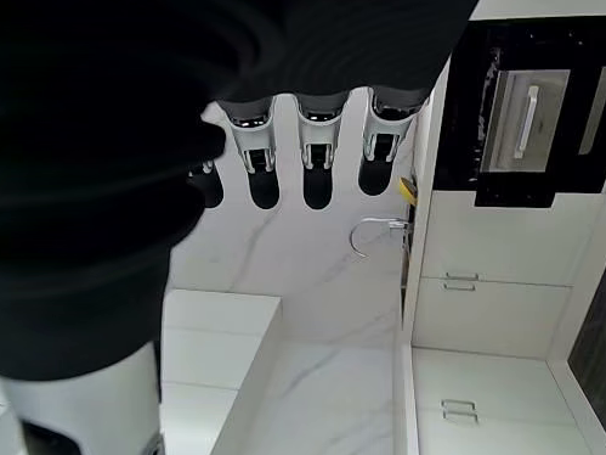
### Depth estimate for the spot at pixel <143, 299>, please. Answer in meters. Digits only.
0.060

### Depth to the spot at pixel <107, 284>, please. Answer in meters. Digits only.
0.053

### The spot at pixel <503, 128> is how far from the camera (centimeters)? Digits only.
123.2

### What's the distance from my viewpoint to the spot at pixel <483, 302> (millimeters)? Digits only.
1623

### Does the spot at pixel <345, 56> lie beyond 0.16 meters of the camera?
no

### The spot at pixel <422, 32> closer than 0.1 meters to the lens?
yes

